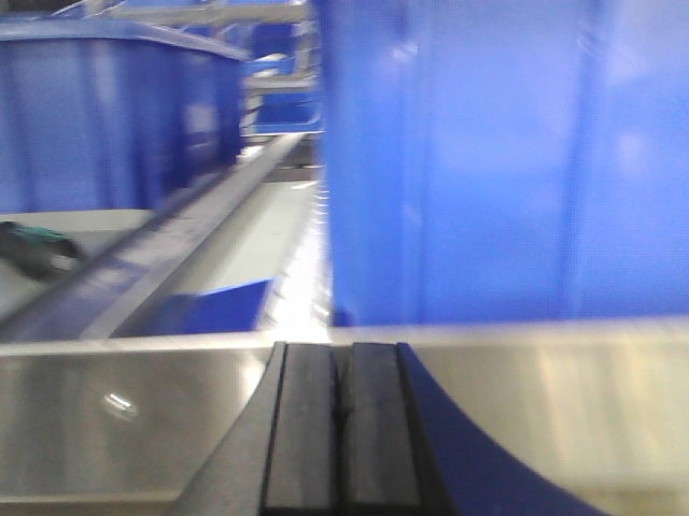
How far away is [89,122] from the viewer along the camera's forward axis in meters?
0.424

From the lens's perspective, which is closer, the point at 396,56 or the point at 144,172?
the point at 396,56

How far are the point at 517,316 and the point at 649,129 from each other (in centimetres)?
9.4

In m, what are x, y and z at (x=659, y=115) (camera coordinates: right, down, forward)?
(0.125, -0.050, 0.212)

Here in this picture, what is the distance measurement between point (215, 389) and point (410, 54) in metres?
0.156

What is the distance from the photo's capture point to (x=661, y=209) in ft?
0.736

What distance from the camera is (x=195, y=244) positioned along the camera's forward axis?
1.417ft

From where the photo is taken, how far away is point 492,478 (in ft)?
0.230

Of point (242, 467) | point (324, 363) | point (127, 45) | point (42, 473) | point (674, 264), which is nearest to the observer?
point (242, 467)

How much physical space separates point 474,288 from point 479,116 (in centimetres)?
7.5

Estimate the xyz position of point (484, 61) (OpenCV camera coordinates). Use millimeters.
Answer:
(53, -69, 202)

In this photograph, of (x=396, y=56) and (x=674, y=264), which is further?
(x=674, y=264)

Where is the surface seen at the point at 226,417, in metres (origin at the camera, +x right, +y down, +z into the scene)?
(-0.049, 0.072, 0.216)

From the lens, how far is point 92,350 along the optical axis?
0.223 metres

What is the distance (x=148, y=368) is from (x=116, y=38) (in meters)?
0.306

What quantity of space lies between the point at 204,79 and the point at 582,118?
20.73 inches

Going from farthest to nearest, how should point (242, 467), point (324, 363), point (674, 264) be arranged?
1. point (674, 264)
2. point (324, 363)
3. point (242, 467)

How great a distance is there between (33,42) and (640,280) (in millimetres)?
439

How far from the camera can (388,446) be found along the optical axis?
0.077 metres

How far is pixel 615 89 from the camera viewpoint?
211 millimetres

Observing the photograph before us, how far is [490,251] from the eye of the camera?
0.229 m

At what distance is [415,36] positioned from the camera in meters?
0.202

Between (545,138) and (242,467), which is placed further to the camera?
(545,138)
